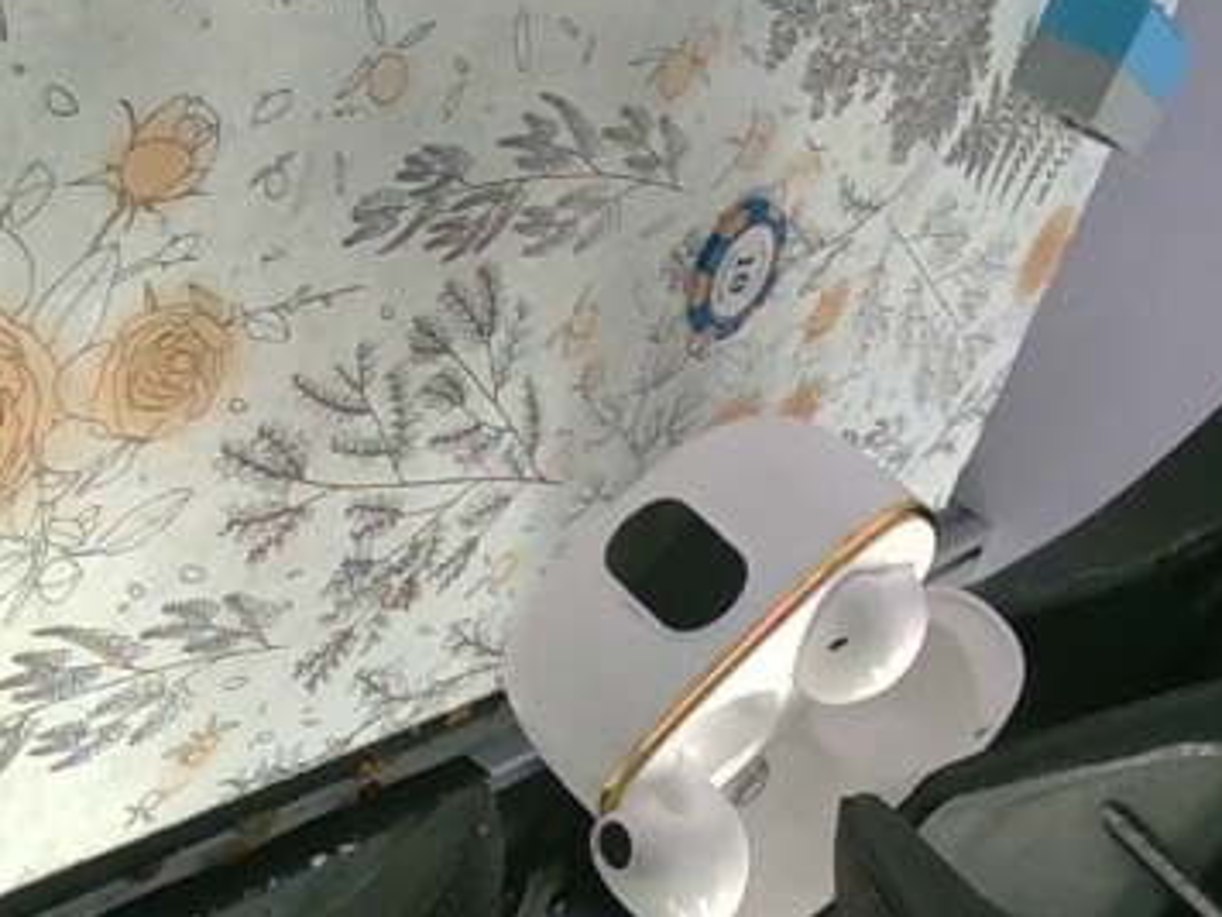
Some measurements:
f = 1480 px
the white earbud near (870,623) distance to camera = 7 inches
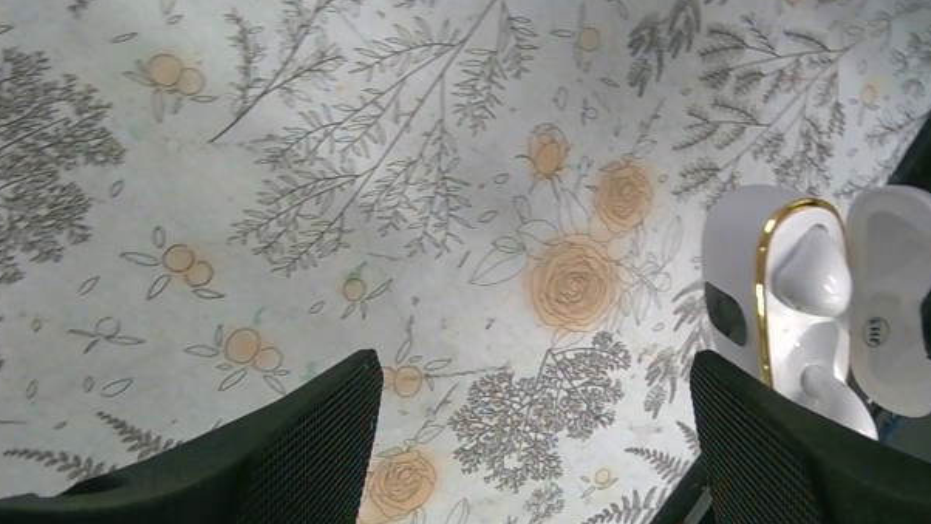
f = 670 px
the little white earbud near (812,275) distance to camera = 5 inches
